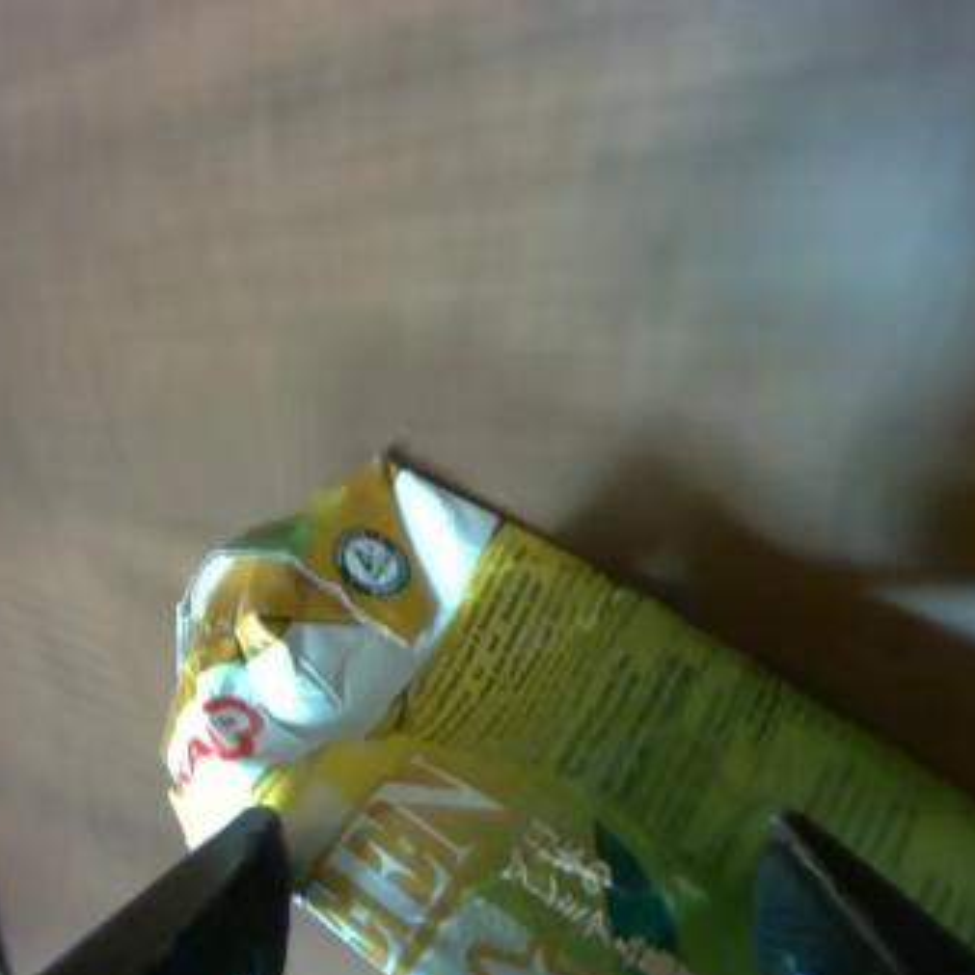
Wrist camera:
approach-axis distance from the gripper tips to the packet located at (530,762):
1.5 centimetres
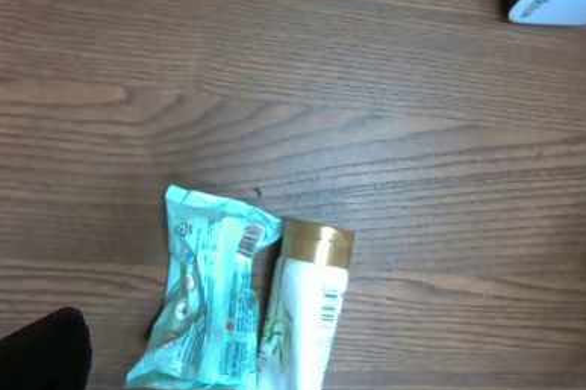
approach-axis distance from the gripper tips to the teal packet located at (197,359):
14.8 centimetres
